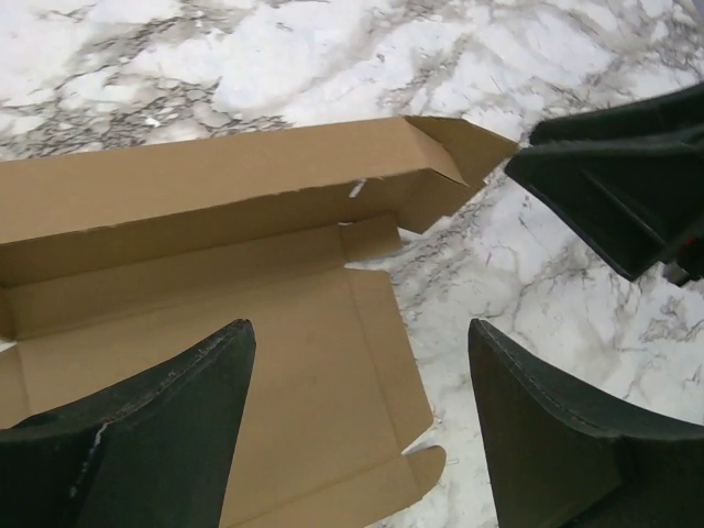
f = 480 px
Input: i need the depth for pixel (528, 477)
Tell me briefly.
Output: From where the picture was taken, pixel (528, 477) is about 0.086 metres away.
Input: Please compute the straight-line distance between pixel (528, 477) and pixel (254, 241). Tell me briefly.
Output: The distance of pixel (528, 477) from pixel (254, 241) is about 0.256 metres.
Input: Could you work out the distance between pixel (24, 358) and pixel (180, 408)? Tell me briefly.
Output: A string stretched from pixel (24, 358) to pixel (180, 408) would measure 0.221 metres.
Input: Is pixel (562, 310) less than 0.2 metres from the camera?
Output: no
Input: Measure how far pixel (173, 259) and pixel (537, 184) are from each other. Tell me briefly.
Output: Pixel (537, 184) lies at a distance from pixel (173, 259) of about 0.215 metres.
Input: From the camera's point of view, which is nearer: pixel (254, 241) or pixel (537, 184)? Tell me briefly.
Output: Pixel (254, 241) and pixel (537, 184) differ in depth, and the closer of them is pixel (537, 184).
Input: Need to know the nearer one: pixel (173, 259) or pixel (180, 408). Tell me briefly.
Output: Weighing pixel (173, 259) against pixel (180, 408) for camera distance, the nearer is pixel (180, 408).
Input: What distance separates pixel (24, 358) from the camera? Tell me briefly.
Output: Pixel (24, 358) appears at a camera distance of 0.263 metres.
